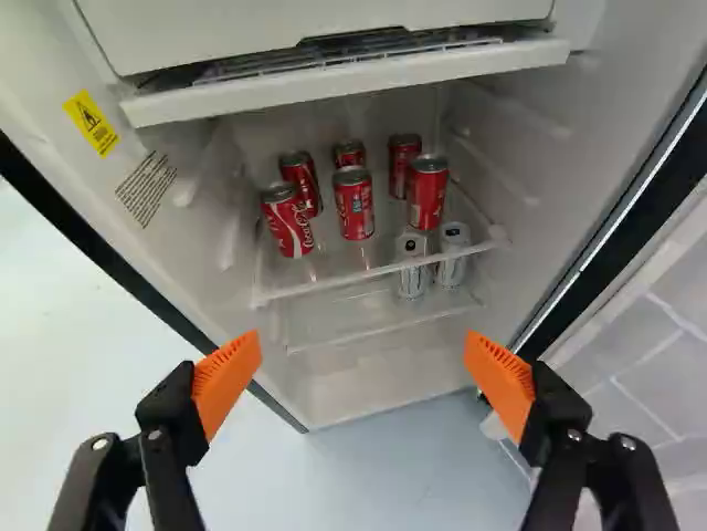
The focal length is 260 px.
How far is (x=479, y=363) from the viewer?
0.163 meters

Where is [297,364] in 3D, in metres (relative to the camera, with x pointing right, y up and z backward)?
(-0.142, -0.183, -0.554)

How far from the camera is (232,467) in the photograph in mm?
565

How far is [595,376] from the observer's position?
27.0 cm

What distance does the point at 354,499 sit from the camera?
1.707ft

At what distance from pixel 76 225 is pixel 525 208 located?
45.0cm

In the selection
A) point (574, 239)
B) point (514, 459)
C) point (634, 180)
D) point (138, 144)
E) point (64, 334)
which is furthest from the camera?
point (64, 334)

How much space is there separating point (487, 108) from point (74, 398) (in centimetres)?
115.7

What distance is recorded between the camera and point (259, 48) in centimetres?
17.7

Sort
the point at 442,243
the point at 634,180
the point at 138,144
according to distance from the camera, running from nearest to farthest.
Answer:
the point at 138,144
the point at 634,180
the point at 442,243

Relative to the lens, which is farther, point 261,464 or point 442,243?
point 261,464

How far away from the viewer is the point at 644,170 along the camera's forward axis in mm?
224

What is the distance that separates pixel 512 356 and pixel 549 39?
252 mm

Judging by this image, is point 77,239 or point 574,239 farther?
point 574,239

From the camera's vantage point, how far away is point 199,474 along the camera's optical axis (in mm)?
559

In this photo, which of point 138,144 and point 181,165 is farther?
point 181,165

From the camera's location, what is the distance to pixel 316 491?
531 mm

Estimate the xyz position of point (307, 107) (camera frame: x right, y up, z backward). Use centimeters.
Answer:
(-9.9, 29.2, -45.0)

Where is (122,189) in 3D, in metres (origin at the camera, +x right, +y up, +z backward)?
(-0.165, 0.060, -0.175)

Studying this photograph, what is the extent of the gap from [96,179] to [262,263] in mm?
270

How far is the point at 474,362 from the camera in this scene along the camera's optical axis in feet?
0.558

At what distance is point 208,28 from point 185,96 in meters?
0.045

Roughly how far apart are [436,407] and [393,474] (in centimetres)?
17.0
